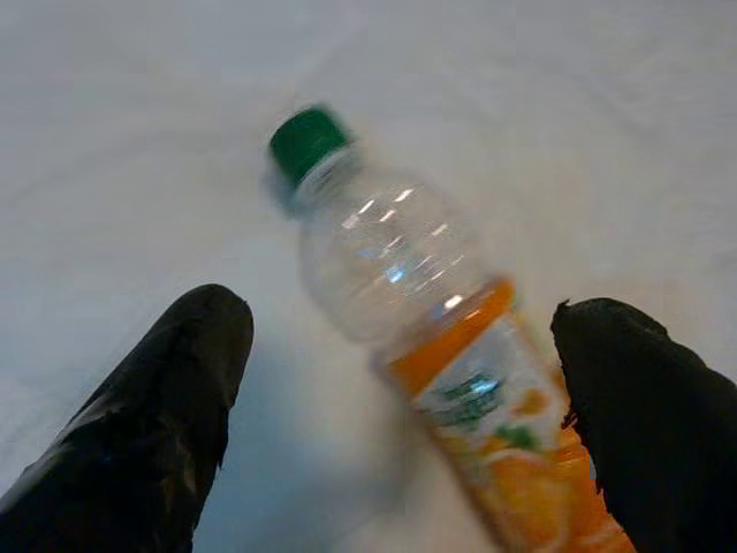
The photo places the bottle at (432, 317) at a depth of 17.9 centimetres.
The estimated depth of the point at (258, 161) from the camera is 18.5 centimetres.
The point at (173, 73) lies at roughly 18.5 centimetres from the camera.
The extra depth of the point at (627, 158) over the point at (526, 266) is 5.1 centimetres.
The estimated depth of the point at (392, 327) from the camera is 18.3 centimetres.
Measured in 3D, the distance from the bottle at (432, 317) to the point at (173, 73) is 14.2 centimetres.
